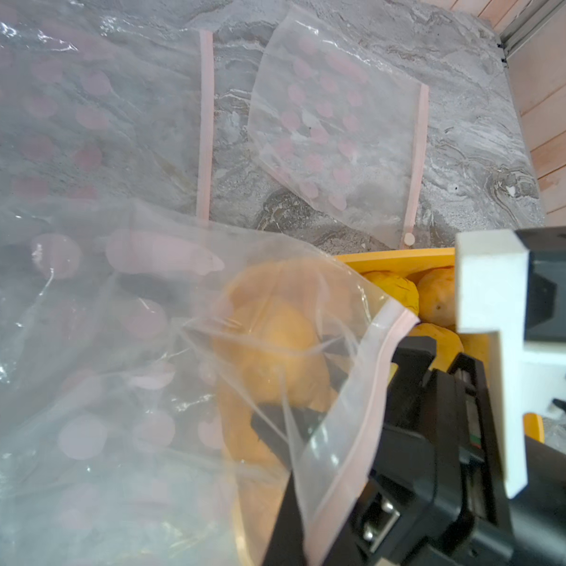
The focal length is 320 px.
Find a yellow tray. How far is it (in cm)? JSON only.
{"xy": [411, 262], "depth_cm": 33.9}
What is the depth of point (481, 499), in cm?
11.2
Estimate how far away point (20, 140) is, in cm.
28.0
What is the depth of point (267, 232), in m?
0.35
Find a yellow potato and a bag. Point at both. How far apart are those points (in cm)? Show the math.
Yellow potato: pixel (436, 283), depth: about 36.5 cm
Bag: pixel (339, 110), depth: about 41.1 cm
Gap in the image plane: about 23.7 cm
Depth gap = 41.1 - 36.5 = 4.6 cm
Distance = sqrt(gap in the image plane^2 + depth gap^2) = sqrt(23.7^2 + 4.6^2) = 24.1 cm
